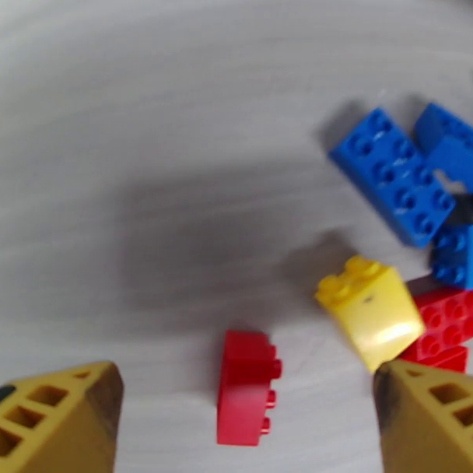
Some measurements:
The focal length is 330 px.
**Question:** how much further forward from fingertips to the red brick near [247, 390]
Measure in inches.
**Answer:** Around 0.7 in

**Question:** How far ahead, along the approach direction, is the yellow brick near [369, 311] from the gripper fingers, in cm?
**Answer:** Around 3.3 cm

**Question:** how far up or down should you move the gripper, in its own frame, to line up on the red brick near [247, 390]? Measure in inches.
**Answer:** 1.1 in down

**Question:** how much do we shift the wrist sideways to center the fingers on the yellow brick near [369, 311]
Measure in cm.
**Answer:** 5.0 cm to the right

